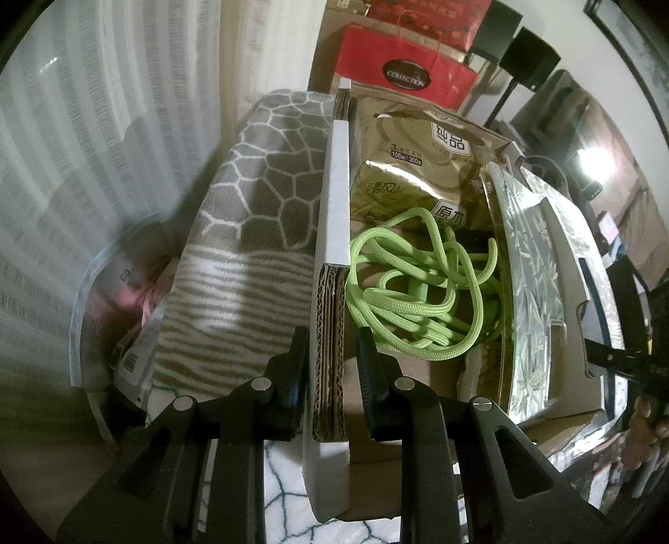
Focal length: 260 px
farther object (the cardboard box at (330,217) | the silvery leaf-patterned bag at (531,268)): silvery leaf-patterned bag
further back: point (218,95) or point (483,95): point (483,95)
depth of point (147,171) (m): 0.271
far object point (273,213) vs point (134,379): point (134,379)
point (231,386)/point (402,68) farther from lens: point (402,68)
